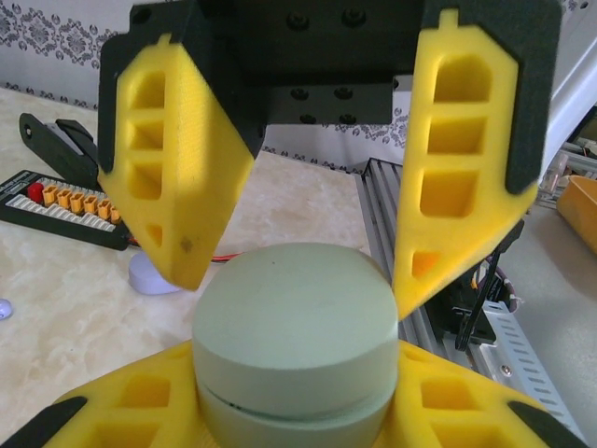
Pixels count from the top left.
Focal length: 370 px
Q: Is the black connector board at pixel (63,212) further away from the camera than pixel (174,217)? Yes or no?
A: yes
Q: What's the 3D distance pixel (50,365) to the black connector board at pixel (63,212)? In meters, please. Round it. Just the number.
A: 0.16
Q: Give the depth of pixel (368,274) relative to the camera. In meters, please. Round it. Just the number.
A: 0.08
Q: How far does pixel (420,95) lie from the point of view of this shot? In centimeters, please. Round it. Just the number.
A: 8
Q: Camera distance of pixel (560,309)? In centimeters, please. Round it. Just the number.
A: 47
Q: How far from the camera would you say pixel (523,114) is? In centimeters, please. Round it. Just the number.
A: 7
